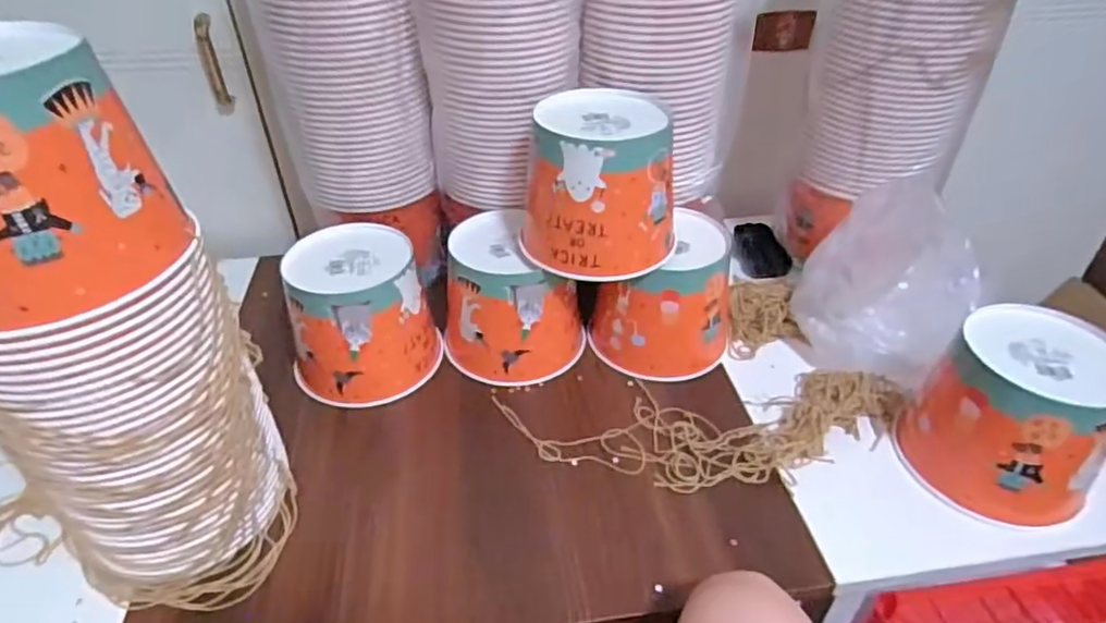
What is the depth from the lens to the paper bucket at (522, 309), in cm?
72.0
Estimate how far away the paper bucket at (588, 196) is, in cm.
64.1
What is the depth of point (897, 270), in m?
0.623
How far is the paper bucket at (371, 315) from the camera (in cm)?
69.0
